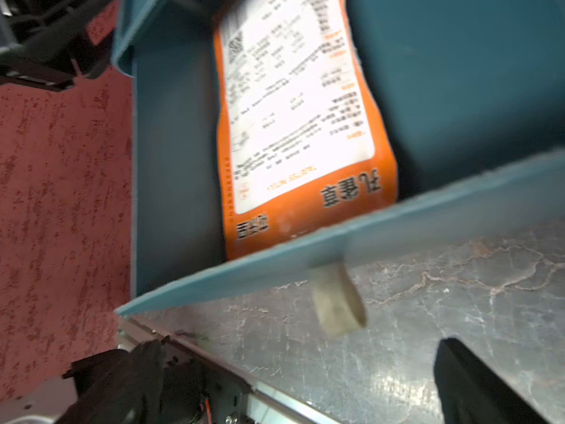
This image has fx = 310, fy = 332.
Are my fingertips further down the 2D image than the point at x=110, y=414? no
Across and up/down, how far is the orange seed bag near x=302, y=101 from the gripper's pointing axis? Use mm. right 3 millimeters, then up 51 millimeters
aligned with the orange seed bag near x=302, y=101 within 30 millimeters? no
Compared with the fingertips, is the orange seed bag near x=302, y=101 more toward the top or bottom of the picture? top
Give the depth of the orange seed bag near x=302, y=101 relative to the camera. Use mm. approximately 159 millimeters
